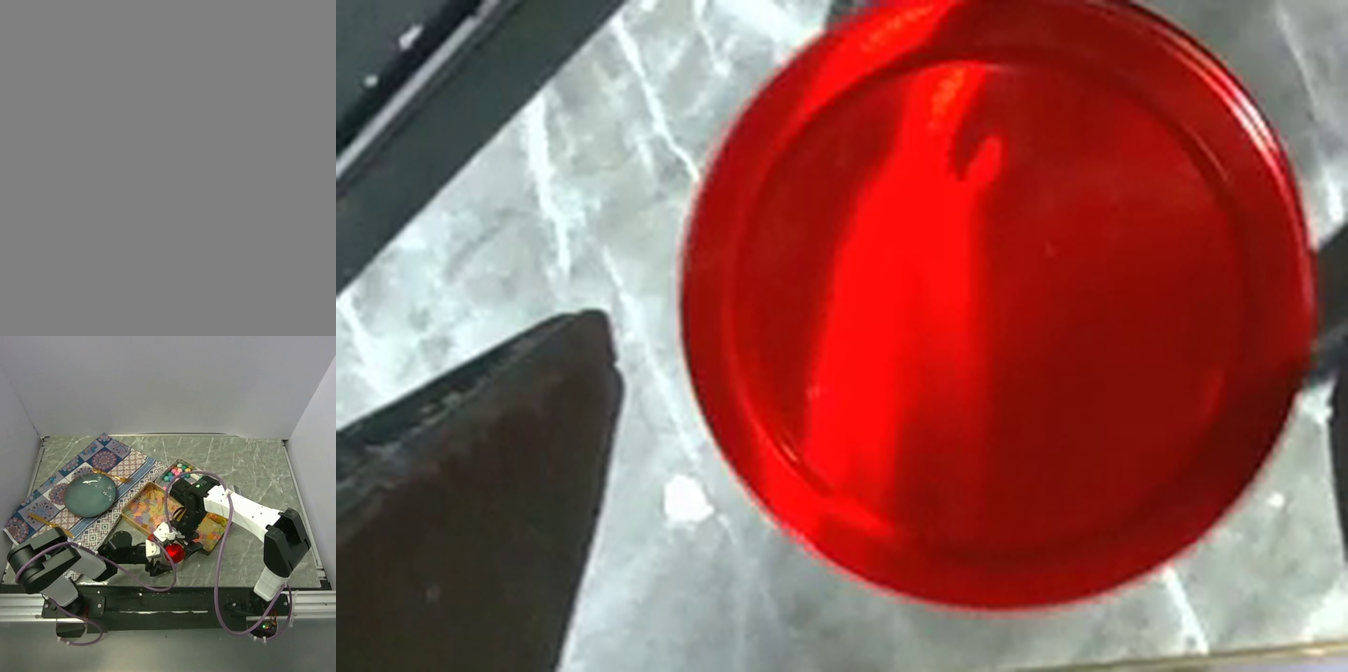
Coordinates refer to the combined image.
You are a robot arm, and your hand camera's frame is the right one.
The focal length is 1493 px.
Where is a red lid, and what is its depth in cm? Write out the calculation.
Position in the image: (994, 288)
Opposite edges: (775, 519), (1225, 70)
Span in pixels = √((1225 − 775)² + (519 − 70)²) = 636 px
True span ≈ 6.2 cm
Depth = focal length × true span / span in pixels = 1493 × 6.2 / 636 = 14.6 cm
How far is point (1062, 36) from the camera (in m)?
0.140
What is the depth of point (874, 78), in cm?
14.2
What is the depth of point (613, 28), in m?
0.268
